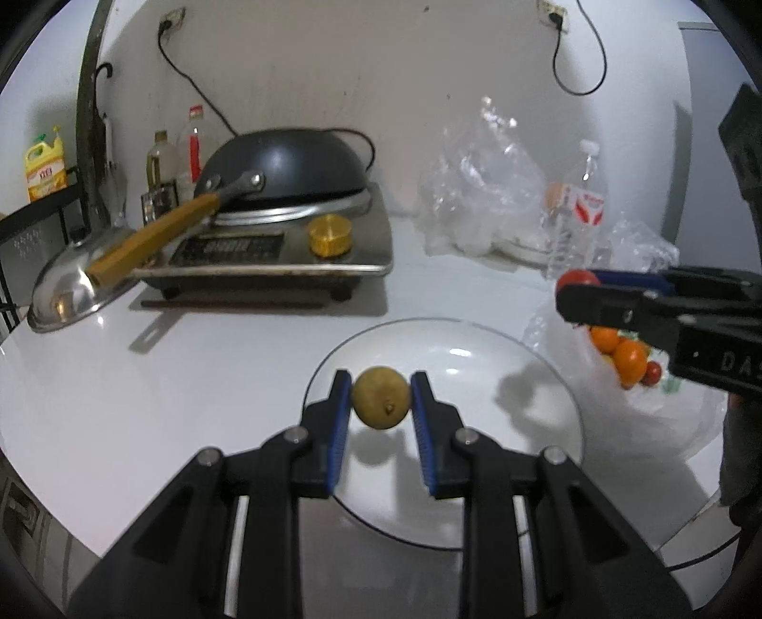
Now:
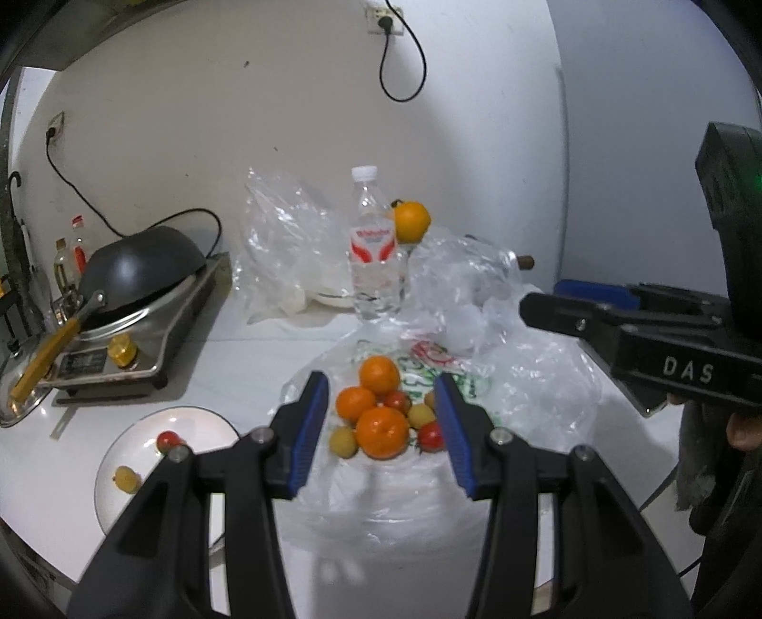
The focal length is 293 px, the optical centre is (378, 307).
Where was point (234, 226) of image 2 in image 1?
[388, 159]
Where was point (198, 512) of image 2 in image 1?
on the gripper
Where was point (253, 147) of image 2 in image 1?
[425, 87]
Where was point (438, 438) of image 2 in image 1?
[657, 374]
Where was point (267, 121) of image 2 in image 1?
[443, 68]
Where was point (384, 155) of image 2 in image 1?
[543, 135]
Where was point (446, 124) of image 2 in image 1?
[593, 125]
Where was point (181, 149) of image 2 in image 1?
[343, 67]
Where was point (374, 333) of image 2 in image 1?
hidden
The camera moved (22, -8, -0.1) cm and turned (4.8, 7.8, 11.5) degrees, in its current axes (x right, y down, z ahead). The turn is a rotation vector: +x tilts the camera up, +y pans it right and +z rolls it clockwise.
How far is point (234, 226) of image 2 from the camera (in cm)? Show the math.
Same point in image 1: (388, 159)
Lens distortion: too large to triangulate
Depth ≈ 61.2 cm
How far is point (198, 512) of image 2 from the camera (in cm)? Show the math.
Same point in image 1: it moves with the camera, so can't triangulate
Depth ≈ 5.0 cm
